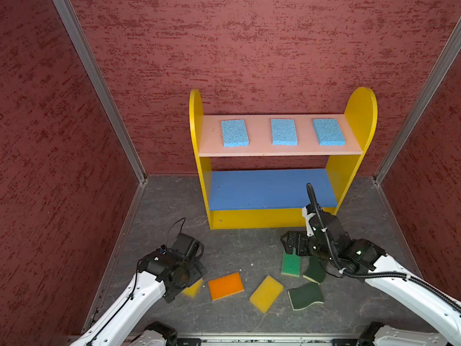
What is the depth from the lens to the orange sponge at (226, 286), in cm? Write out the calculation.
Edge pixels: (209, 291), (243, 281)
Physical size ≈ 12.3 cm
Size in the image = sqrt((243 - 209)^2 + (291 - 281)^2) = 35 px
Focal length ≈ 250 px
Depth = focal length * physical size / size in the image = 250 * 12.3 / 35 = 87.9 cm
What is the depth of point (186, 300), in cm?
86.0
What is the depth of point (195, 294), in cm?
85.9
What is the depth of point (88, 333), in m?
0.43
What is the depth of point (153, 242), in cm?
100.9
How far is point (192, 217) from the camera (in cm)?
109.1
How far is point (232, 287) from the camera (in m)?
0.88
